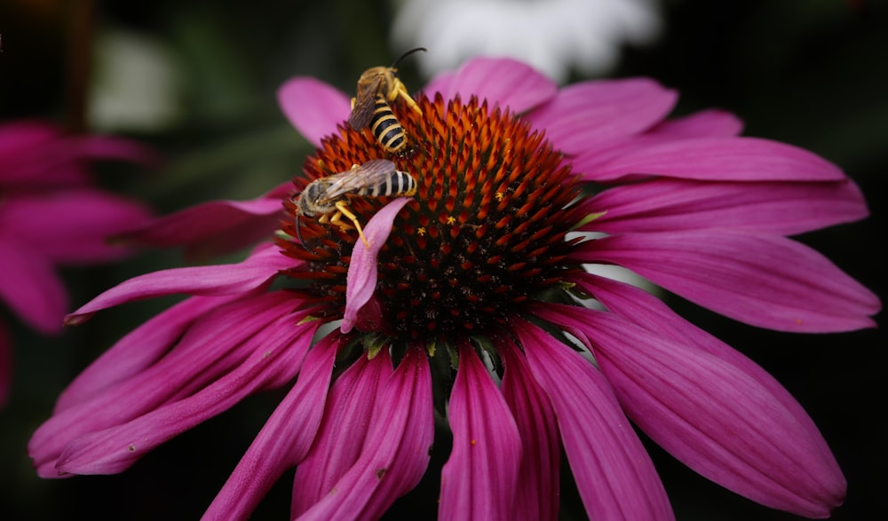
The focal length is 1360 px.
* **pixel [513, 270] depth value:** 128 mm
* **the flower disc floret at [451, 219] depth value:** 129 mm
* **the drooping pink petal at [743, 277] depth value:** 124 mm
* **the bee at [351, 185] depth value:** 121 mm
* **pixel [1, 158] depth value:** 182 mm
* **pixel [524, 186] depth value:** 133 mm
